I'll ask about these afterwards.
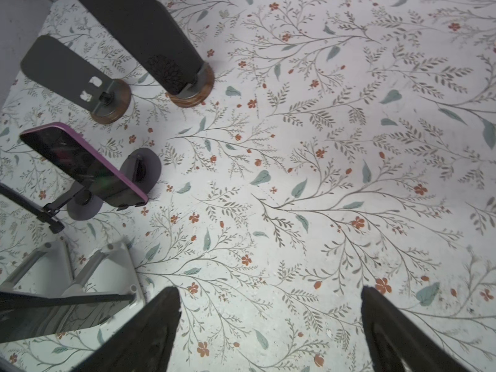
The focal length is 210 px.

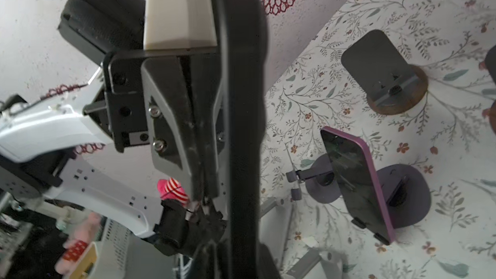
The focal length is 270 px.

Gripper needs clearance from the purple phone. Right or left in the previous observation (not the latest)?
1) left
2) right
2) right
